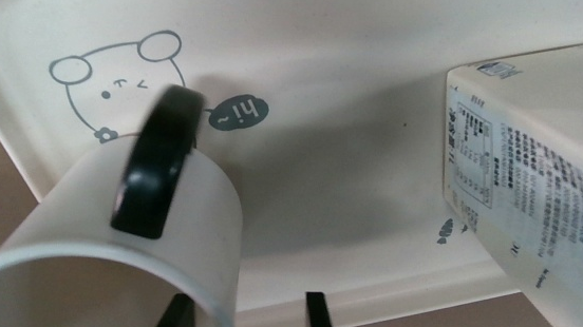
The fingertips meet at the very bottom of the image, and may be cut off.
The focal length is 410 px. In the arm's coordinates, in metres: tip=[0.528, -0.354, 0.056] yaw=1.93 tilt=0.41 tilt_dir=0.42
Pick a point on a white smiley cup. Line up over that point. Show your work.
White smiley cup: at (76, 285)
Going straight down, the gripper lands at: (253, 224)
Gap right in the image ~ -0.079 m
Gap up in the image ~ -0.003 m
Image right, in the arm's axes = (cos(yaw), sin(yaw)) = (cos(1.93), sin(1.93)) = (-0.352, 0.936)
Image up, in the arm's axes = (-sin(yaw), cos(yaw)) = (-0.936, -0.352)
Move = gap right * image right + gap up * image up = -0.079 * (-0.352, 0.936) + (-0.003) * (-0.936, -0.352) = (0.031, -0.073) m
Target = tip + move = (0.528, -0.354) + (0.031, -0.073) = (0.559, -0.427) m
Length of the move = sqrt(0.031**2 + (-0.073)**2) = 0.079 m
Lined up before the move (within 0.02 m)? 0.079 >= 0.02, so no
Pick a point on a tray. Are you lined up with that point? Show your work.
Tray: at (318, 19)
Going straight down, the gripper lands at: (253, 224)
Gap right in the image ~ 0.031 m
Gap up in the image ~ 0.104 m
Image right, in the arm's axes = (cos(yaw), sin(yaw)) = (cos(1.93), sin(1.93)) = (-0.352, 0.936)
Image up, in the arm's axes = (-sin(yaw), cos(yaw)) = (-0.936, -0.352)
Move = gap right * image right + gap up * image up = 0.031 * (-0.352, 0.936) + 0.104 * (-0.936, -0.352) = (-0.108, -0.008) m
Target = tip + move = (0.528, -0.354) + (-0.108, -0.008) = (0.420, -0.362) m
Length of the move = sqrt((-0.108)**2 + (-0.008)**2) = 0.108 m
Lined up (within 0.02 m)? 0.108 >= 0.02, so no
